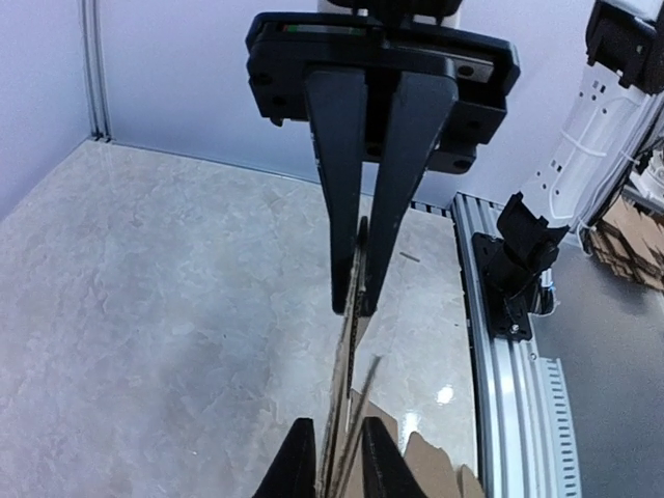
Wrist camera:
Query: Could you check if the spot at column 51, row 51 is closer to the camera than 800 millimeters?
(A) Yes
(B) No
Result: (A)
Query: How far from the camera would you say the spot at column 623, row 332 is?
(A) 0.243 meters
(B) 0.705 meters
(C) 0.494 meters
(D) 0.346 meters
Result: (C)
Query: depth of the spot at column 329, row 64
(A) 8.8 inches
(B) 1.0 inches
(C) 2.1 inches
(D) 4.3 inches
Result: (D)
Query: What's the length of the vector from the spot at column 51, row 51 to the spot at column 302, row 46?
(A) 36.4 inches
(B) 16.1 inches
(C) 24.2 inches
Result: (C)
